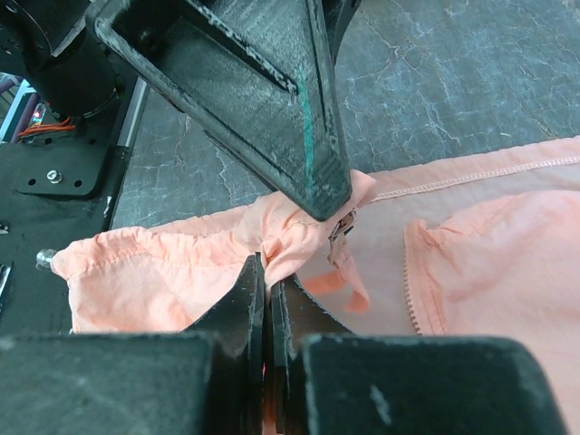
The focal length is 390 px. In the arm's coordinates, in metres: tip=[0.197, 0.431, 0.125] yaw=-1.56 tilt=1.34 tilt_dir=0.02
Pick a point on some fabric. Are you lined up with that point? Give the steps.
Fabric: pixel (500, 242)
Going straight down, the gripper lands at: (269, 262)
Offset right in the image ≈ 0.130 m
Offset up in the image ≈ 0.037 m
Image right, in the arm's axes = (cos(yaw), sin(yaw)) = (cos(-1.56), sin(-1.56)) = (0.011, -1.000)
Image up, in the arm's axes = (-sin(yaw), cos(yaw)) = (1.000, 0.011)
Move = offset right * image right + offset up * image up = 0.130 * (0.011, -1.000) + 0.037 * (1.000, 0.011) = (0.038, -0.130) m
Goal = tip + move = (0.197, 0.431) + (0.038, -0.130) = (0.235, 0.301) m
Length of the move = sqrt(0.038^2 + (-0.130)^2) = 0.135 m
Lined up (within 0.02 m)? 0.135 >= 0.02, so no
